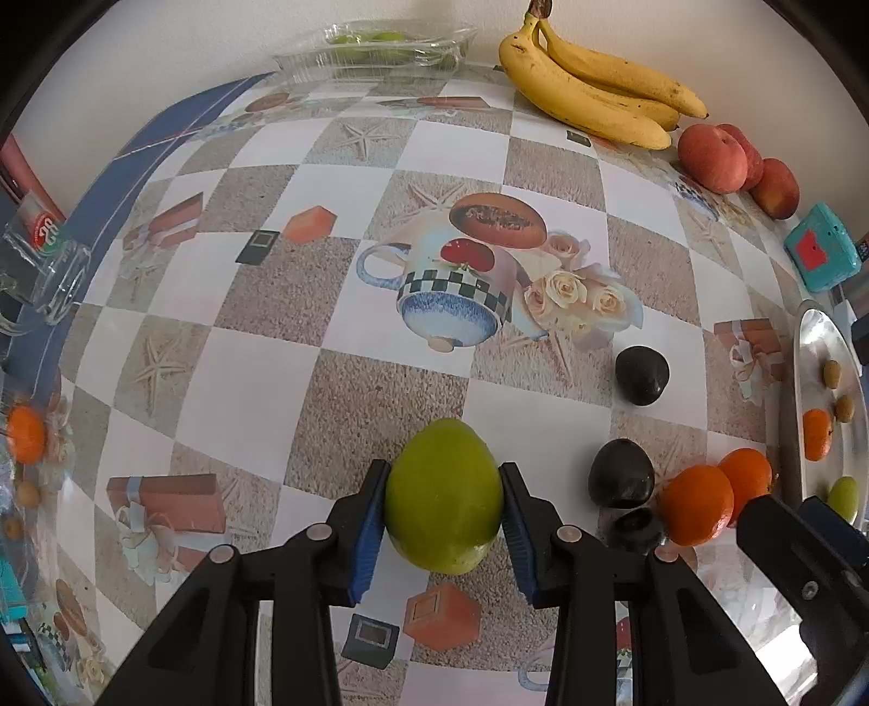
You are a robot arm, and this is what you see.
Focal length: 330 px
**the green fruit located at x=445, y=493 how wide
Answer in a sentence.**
To fit around the green fruit located at x=445, y=493, the fingers should spread 3.6 centimeters.

